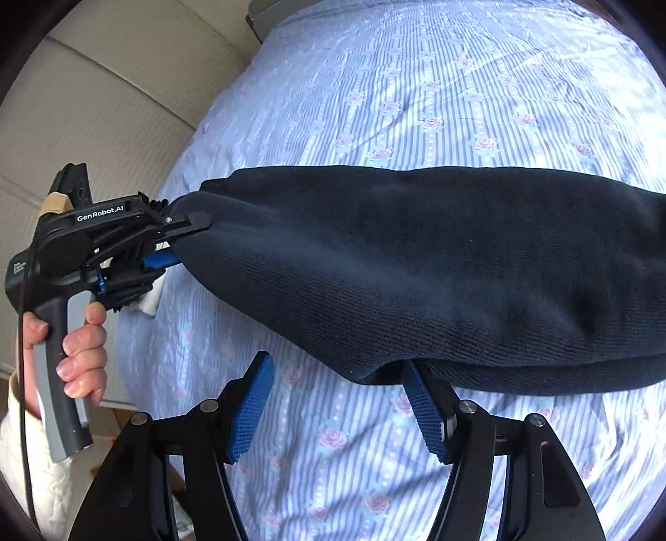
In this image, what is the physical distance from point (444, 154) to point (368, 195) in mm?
94

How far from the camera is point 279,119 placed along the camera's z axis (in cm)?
38.3

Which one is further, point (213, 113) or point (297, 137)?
point (213, 113)

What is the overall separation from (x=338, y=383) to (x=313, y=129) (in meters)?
0.32

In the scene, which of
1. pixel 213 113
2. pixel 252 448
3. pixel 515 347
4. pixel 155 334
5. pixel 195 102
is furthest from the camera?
pixel 195 102

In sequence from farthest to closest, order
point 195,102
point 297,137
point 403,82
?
1. point 195,102
2. point 297,137
3. point 403,82

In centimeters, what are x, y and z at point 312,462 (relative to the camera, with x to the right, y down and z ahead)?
(-2.0, 15.7, 18.7)

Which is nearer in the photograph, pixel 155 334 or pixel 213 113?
pixel 155 334

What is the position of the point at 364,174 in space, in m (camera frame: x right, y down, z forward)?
(0.024, -0.092, 0.200)

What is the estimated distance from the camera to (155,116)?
1.07m

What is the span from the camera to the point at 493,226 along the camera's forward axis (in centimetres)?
14.3

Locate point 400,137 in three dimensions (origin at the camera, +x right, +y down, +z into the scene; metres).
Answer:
(0.069, -0.156, 0.233)

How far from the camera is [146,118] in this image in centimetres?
102.0

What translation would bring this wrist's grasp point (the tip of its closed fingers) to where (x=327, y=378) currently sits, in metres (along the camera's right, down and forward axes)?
(-0.007, 0.041, 0.074)

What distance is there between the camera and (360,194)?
0.19 meters

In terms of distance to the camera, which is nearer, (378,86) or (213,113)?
(378,86)

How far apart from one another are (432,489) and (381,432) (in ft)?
0.21

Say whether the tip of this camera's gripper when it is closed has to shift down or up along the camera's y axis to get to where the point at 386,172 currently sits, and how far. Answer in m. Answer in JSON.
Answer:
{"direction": "up", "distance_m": 0.130}

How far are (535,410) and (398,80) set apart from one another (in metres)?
0.40

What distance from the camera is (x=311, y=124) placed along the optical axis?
32.3 cm

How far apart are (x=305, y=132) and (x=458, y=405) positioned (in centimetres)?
37.1

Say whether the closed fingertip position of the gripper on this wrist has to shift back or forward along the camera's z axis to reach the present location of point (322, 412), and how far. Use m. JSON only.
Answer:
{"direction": "forward", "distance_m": 0.068}

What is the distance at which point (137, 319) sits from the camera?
528 millimetres

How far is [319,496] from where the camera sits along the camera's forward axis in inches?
6.80

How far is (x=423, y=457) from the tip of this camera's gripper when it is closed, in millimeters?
108

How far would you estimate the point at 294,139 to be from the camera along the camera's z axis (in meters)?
0.33

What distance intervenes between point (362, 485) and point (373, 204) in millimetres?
223
